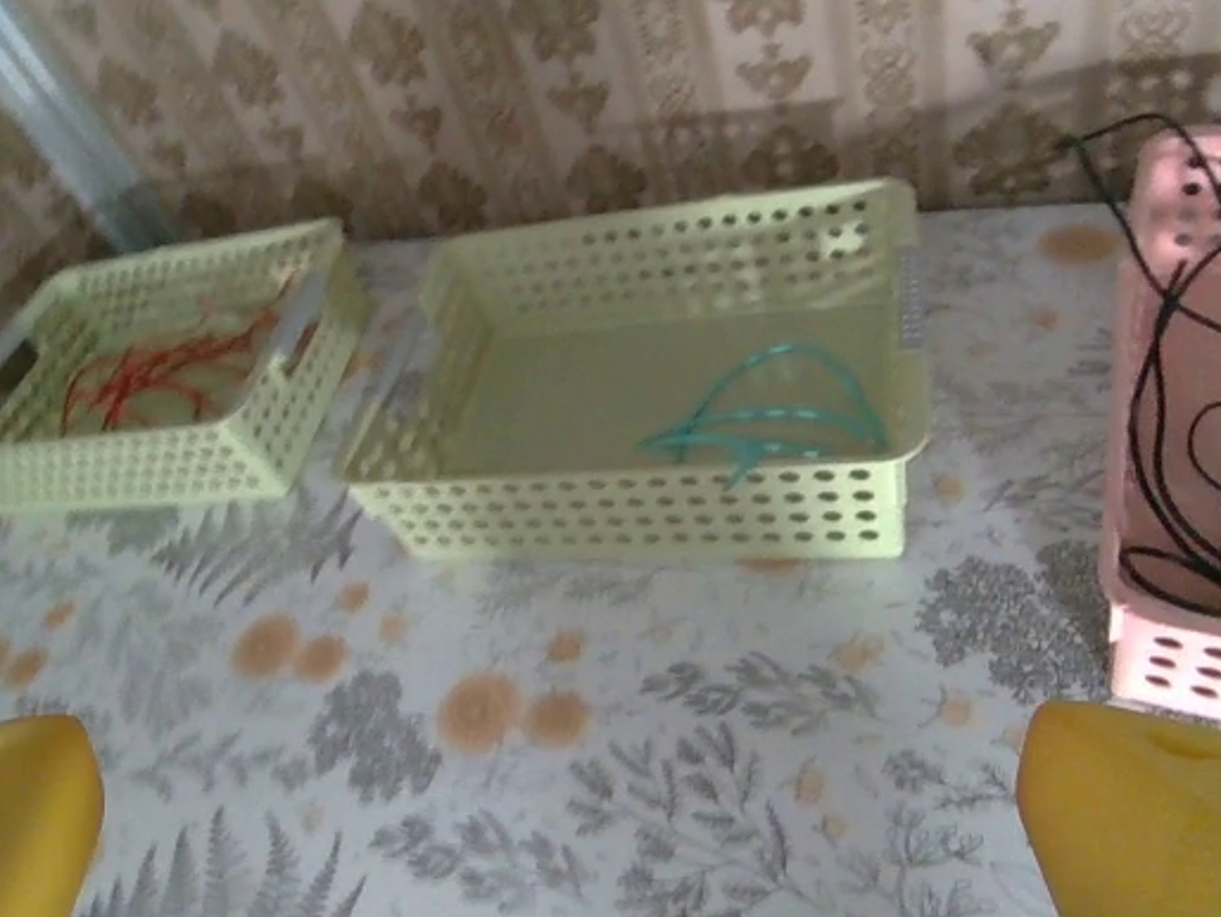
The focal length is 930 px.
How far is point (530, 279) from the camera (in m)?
0.616
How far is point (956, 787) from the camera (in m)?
0.364
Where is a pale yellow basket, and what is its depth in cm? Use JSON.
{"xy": [585, 331], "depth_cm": 63.0}
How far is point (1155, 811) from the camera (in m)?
0.075
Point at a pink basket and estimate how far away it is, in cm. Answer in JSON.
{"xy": [1177, 659], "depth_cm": 32.9}
